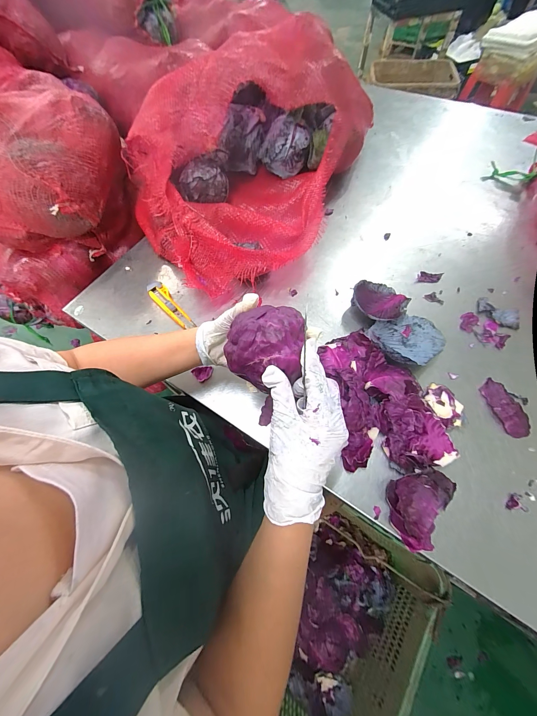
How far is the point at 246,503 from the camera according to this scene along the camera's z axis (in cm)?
42.3

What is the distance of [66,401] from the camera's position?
9.47 inches

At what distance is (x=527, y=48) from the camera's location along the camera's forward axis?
4.547 ft

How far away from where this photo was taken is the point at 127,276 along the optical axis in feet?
2.02

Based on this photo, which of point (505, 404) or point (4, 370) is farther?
point (505, 404)

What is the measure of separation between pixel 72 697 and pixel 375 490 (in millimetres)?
385

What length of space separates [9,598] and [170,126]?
76.3 cm

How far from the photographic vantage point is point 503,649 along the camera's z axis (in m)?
0.96

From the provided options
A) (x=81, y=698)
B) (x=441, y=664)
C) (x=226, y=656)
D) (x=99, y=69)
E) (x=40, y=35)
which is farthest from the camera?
(x=441, y=664)

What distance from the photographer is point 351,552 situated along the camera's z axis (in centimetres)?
99.9

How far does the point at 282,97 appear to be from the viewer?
57.5cm

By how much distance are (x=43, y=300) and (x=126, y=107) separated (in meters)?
0.64

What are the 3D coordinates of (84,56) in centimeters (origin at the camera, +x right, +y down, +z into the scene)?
(-58.5, -96.2, 78.1)

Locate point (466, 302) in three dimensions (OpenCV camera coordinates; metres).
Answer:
(0.403, -0.116, 0.549)

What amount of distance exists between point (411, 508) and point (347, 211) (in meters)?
0.65

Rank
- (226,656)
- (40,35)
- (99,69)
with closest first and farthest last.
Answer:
1. (226,656)
2. (40,35)
3. (99,69)

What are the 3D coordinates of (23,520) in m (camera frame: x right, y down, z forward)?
(-0.149, 0.098, 0.168)

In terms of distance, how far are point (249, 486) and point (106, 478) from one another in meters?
0.26

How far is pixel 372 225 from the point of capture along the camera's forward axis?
0.65m

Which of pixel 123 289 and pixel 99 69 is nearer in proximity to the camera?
pixel 123 289

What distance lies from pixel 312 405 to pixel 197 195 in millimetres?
594

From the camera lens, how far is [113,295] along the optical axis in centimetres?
60.0

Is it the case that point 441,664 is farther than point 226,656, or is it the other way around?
point 441,664
